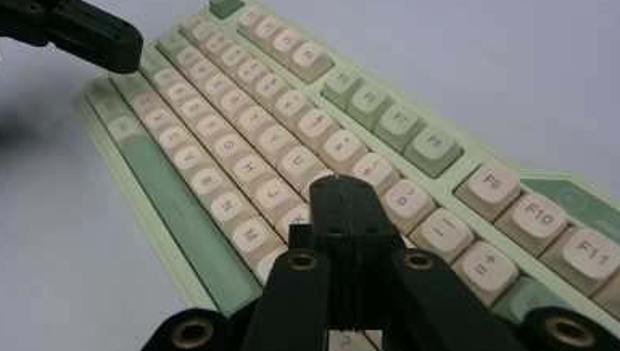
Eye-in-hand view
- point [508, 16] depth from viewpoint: 24.1 cm
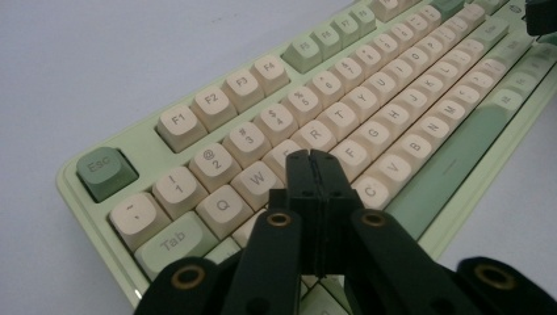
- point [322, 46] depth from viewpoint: 17.3 cm
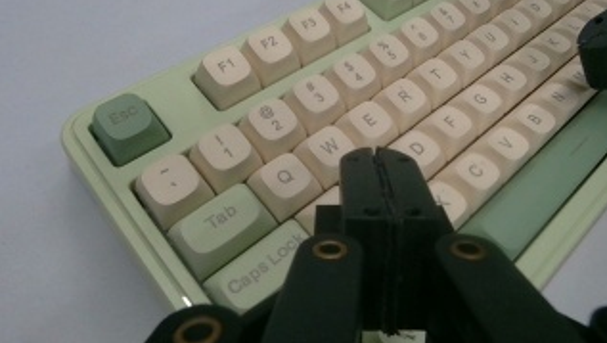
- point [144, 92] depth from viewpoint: 14.8 cm
